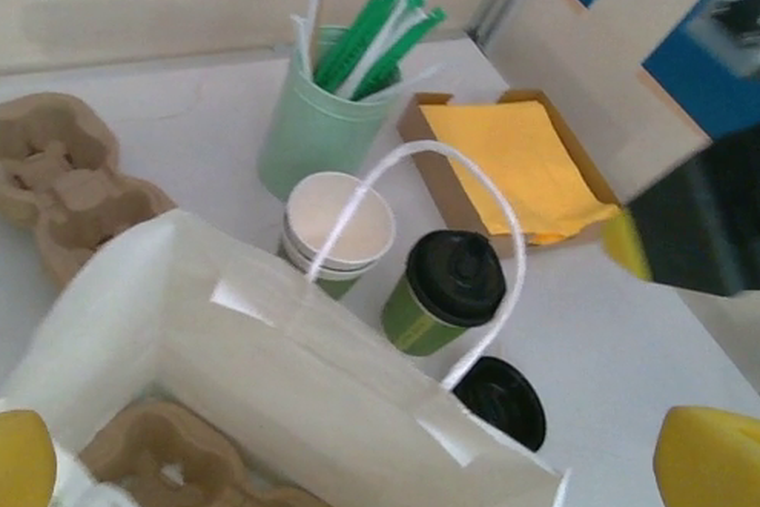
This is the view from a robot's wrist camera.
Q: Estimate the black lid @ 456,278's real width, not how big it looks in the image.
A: Close to 8cm.
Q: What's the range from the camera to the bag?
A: It's about 35cm away.
